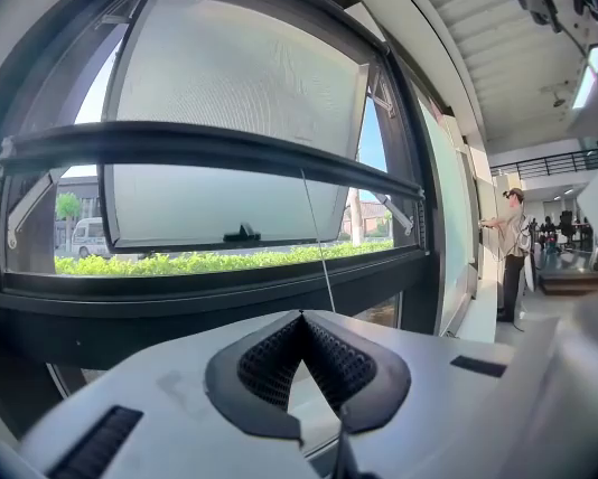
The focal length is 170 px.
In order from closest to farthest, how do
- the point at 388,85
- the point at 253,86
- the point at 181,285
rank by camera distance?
the point at 181,285 → the point at 253,86 → the point at 388,85

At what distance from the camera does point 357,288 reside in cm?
26.9

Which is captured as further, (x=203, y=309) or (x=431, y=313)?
(x=431, y=313)

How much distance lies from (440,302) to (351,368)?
1.851 ft

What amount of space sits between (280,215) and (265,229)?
0.069m

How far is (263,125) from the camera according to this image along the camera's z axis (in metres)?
0.433

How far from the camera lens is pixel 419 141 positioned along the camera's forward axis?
40.2 cm

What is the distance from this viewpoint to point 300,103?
0.457 m

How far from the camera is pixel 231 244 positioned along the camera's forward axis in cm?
50.4

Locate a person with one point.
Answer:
(513, 246)

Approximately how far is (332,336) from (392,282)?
31.5 cm

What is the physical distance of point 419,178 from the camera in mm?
413

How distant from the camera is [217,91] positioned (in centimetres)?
33.4

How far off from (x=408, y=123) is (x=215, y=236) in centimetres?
68.9

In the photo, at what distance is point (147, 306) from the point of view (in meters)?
0.120

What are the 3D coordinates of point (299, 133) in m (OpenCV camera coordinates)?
(0.002, -0.346, 0.494)

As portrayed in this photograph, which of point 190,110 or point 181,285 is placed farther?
point 190,110

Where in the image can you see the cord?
(326,278)

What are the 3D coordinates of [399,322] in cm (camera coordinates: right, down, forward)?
(35.6, 30.2, 52.6)
